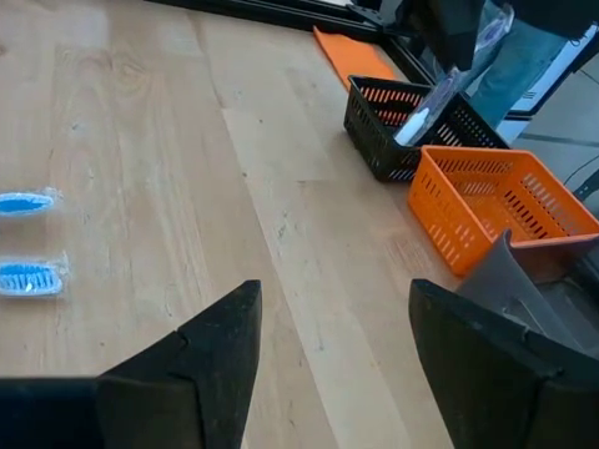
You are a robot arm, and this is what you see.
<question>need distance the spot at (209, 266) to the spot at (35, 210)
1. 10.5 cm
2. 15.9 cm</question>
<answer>1</answer>
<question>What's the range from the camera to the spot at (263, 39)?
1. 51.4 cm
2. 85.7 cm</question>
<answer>1</answer>
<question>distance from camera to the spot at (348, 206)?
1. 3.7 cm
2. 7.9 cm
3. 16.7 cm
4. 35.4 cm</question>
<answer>4</answer>
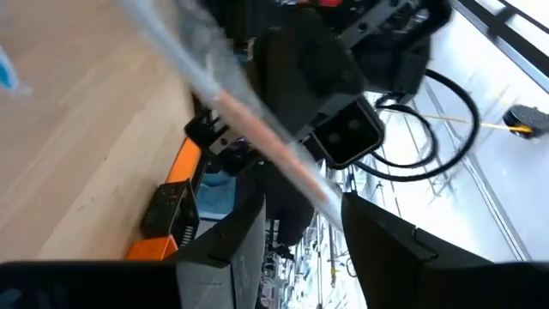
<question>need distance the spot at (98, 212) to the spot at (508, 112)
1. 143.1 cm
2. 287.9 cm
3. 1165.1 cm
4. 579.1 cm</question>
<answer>2</answer>
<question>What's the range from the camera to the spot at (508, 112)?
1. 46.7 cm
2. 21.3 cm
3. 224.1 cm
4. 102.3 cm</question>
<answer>3</answer>
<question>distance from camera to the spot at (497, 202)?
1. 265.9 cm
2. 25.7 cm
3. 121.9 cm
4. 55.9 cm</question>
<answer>1</answer>
